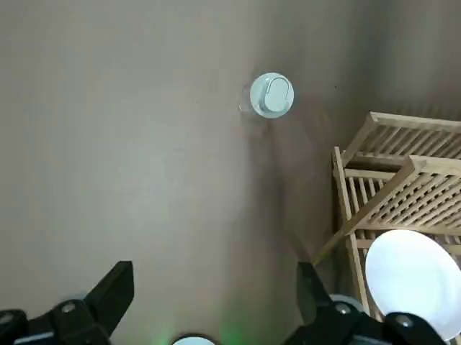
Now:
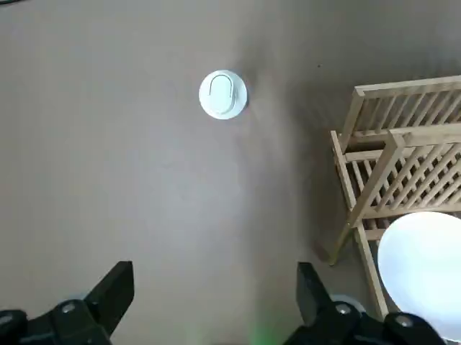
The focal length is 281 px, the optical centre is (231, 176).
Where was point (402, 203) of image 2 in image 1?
[392, 219]
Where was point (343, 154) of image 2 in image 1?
[343, 169]
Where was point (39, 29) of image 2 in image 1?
out of view
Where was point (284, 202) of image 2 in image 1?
[280, 204]
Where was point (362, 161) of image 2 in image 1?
[358, 178]
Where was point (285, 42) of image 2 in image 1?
[311, 58]
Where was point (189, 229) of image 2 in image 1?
[185, 216]
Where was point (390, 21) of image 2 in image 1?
[400, 62]
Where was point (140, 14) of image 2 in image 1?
out of view
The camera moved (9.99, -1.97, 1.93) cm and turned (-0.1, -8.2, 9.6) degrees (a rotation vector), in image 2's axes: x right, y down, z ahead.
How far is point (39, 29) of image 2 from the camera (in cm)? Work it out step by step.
Same point in image 1: out of view, so can't triangulate
Depth ≈ 55.1 cm
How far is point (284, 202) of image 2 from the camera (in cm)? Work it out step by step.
Same point in image 1: (280, 204)
Lens distortion: small
Corrected for the turn = (280, 204) rotated by (0.1, 8.2, -9.6) degrees = (327, 192)
Shift in x = 327 − 284 = 43 px
Pixels from centre = 327 − 231 = 96 px
Depth = (focal length × move right − pixels from centre × move ahead) / shift = (281 × 9.99 − 96 × 1.93) / 43 = (2807.19 − 185.28) / 43 = 2621.91 / 43 = 61.0 cm
